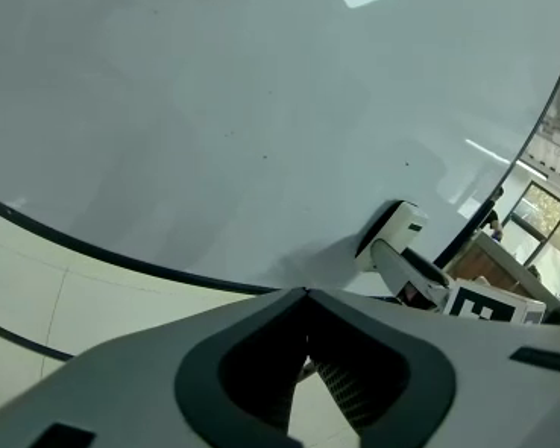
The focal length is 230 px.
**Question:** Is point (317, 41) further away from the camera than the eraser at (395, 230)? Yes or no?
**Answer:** No

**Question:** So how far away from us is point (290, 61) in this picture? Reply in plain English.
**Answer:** 15.8 cm or so.

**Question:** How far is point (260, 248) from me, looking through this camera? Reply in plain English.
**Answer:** The depth is 29.7 cm.

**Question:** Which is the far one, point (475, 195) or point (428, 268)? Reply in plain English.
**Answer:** That would be point (475, 195).

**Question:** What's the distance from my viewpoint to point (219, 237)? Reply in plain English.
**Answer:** It's 27.0 cm away.

